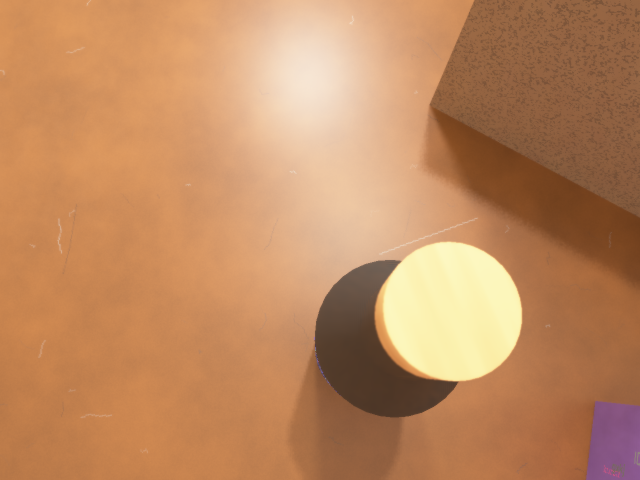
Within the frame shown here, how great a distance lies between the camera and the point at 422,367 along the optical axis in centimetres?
11.3

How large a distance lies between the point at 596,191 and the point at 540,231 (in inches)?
1.89

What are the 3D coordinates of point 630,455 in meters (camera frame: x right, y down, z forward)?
(0.166, 0.115, 0.285)

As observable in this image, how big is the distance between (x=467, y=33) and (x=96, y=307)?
0.921 feet

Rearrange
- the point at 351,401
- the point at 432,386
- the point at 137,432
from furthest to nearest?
1. the point at 137,432
2. the point at 351,401
3. the point at 432,386

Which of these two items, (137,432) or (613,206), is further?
(613,206)

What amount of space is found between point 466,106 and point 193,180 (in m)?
0.19

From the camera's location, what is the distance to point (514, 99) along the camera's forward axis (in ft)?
1.06

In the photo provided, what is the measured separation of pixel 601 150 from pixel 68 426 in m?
0.37

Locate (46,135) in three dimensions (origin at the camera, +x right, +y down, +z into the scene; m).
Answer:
(-0.191, -0.073, 0.373)

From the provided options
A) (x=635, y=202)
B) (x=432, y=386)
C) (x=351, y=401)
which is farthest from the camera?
(x=635, y=202)

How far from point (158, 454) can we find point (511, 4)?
0.32 m

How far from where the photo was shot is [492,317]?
115mm

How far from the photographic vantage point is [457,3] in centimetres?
40.1

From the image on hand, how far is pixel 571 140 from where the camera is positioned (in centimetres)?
32.9

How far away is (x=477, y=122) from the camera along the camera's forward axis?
0.37 m

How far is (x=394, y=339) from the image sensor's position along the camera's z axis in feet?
0.37

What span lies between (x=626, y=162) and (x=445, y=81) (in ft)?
0.39

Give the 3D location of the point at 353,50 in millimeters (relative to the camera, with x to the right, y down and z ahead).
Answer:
(25, -139, 391)

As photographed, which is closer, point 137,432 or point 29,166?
point 137,432

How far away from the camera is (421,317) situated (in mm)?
115

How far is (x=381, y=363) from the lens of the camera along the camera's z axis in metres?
0.15

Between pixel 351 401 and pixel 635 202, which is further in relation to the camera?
pixel 635 202
